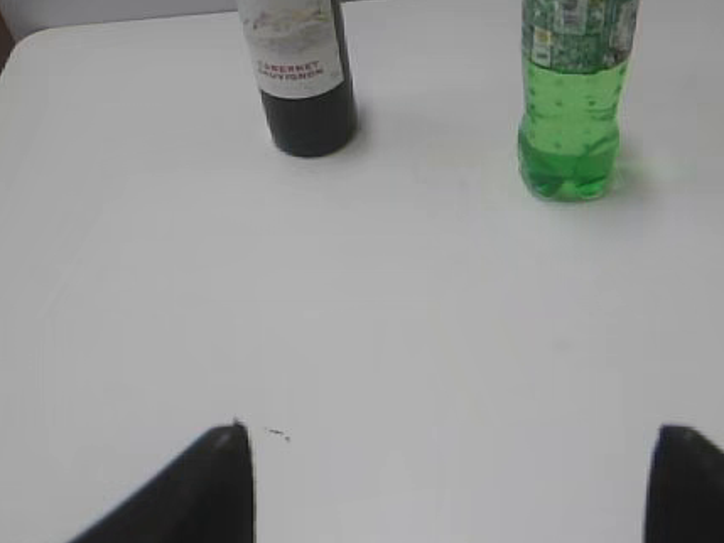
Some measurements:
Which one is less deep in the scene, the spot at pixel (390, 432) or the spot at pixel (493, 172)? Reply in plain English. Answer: Pretty sure it's the spot at pixel (390, 432).
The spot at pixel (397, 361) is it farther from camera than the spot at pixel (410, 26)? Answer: no
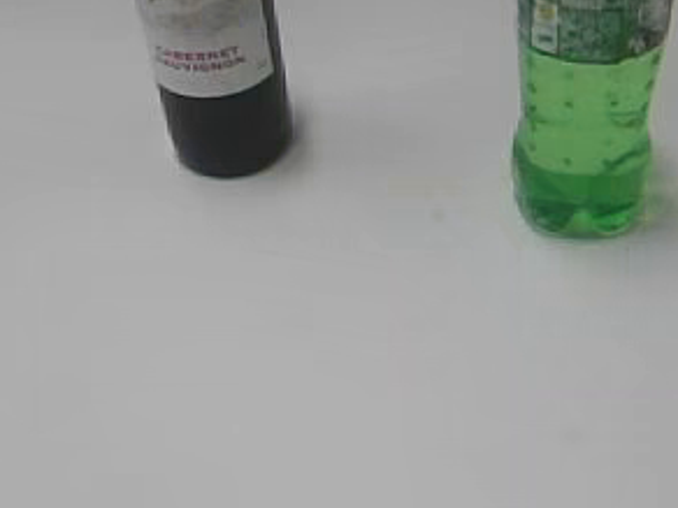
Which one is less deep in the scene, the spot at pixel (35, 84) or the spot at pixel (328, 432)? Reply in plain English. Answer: Pretty sure it's the spot at pixel (328, 432).
